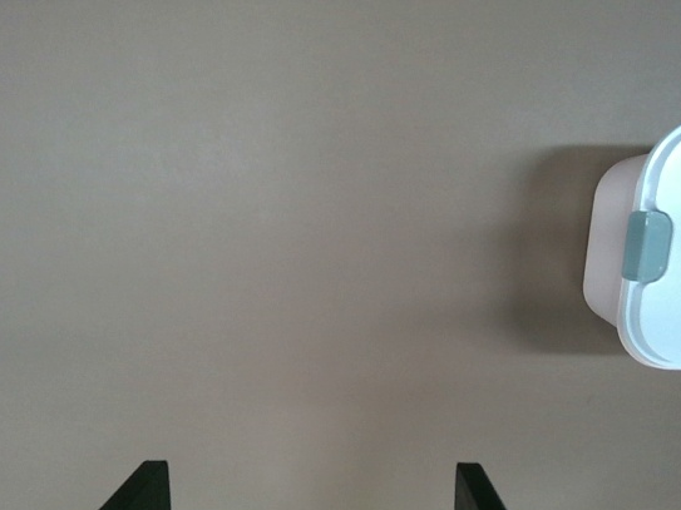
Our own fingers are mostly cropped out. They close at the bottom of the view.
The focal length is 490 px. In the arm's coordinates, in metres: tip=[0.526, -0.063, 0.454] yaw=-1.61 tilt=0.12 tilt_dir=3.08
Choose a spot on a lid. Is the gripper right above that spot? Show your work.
Lid: pixel (680, 293)
Where the gripper would land: (335, 281)
Gap right in the picture: about 0.329 m
Gap up in the picture: about 0.007 m (as if seen from straight overhead; perspective puts the point's pixel below the landing spot)
Picture right, in the arm's axes = (cos(yaw), sin(yaw)) = (cos(-1.61), sin(-1.61)) = (-0.039, -0.999)
Picture up, in the arm's axes = (-sin(yaw), cos(yaw)) = (0.999, -0.039)
Move = gap right * picture right + gap up * picture up = 0.329 * (-0.039, -0.999) + 0.007 * (0.999, -0.039) = (-0.006, -0.329) m
New position = tip + move = (0.526, -0.063) + (-0.006, -0.329) = (0.520, -0.392) m
Length of the move = sqrt((-0.006)^2 + (-0.329)^2) = 0.329 m
Lined up (within 0.02 m)? 0.329 >= 0.02, so no
